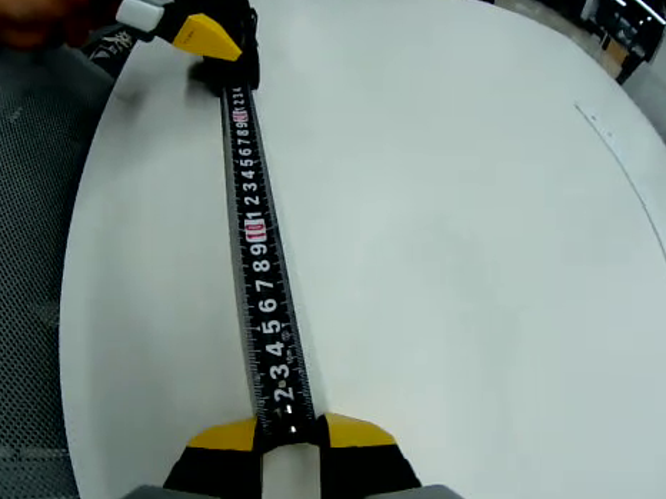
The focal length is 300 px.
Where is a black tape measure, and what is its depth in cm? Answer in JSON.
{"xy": [277, 375], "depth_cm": 12.2}
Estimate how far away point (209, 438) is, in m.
0.088
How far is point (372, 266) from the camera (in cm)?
15.4
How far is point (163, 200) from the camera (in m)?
0.180
